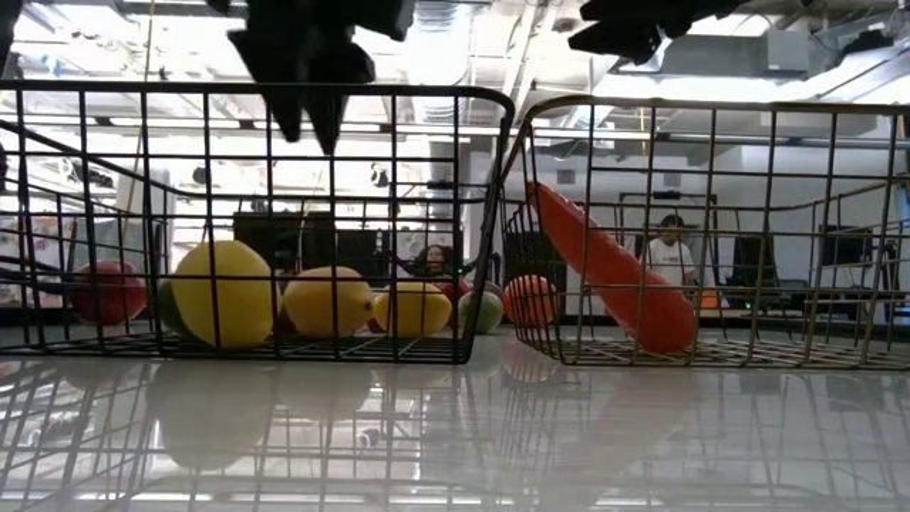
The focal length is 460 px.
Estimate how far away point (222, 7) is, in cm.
29.5
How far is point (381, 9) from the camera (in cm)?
33.5
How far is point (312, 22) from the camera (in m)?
0.34
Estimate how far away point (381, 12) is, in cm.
33.5
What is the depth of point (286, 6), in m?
0.30
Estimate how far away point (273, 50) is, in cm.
32.3
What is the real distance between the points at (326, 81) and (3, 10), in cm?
26.9
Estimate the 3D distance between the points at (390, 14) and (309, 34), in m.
0.07
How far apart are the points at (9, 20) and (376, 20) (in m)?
0.32
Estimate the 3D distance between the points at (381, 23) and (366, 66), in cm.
6.8
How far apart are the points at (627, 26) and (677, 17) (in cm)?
4.6
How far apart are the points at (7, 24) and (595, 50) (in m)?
0.52
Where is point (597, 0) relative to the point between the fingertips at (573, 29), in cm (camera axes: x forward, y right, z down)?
-4.0, 1.0, -0.4
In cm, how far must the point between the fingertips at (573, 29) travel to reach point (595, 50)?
4.4
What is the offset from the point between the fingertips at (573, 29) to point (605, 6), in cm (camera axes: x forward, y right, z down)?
-4.1, 1.5, 0.1
